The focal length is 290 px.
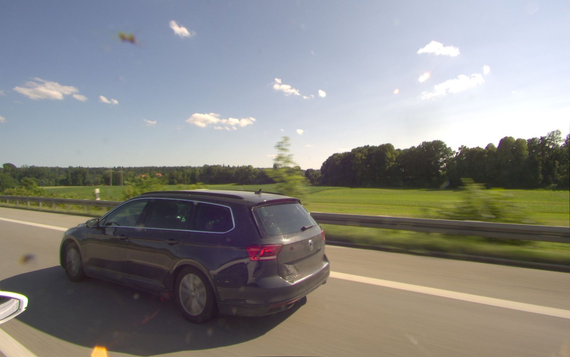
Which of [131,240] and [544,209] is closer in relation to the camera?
[131,240]

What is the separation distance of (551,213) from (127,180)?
94.8 m

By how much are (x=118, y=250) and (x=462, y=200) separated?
9677 millimetres

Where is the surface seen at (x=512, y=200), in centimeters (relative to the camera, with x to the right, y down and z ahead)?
(714, 48, 914)

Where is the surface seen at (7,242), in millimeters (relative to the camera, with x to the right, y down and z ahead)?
(-7451, 1513, 7821)

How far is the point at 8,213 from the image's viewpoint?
15.1m

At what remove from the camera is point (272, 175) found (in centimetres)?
1358

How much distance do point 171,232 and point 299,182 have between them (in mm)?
10229

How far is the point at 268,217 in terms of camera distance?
114 inches

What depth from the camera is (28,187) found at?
106 feet

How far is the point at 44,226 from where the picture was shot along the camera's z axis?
10714mm

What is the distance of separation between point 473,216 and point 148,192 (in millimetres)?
17500

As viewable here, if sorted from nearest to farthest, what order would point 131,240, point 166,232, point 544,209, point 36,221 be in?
1. point 166,232
2. point 131,240
3. point 36,221
4. point 544,209

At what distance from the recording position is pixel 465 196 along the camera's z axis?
928 centimetres

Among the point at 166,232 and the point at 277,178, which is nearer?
the point at 166,232

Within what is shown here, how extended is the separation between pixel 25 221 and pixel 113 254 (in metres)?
11.7

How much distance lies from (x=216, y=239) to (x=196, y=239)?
30cm

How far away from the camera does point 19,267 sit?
5.49 m

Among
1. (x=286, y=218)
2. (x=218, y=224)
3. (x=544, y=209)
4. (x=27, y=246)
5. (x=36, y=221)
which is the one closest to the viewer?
(x=286, y=218)

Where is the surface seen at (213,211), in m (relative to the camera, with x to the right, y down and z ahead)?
(-0.80, 0.29, 3.25)

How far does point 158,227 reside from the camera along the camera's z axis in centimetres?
344

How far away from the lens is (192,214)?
3.50 m

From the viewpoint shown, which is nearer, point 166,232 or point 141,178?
point 166,232
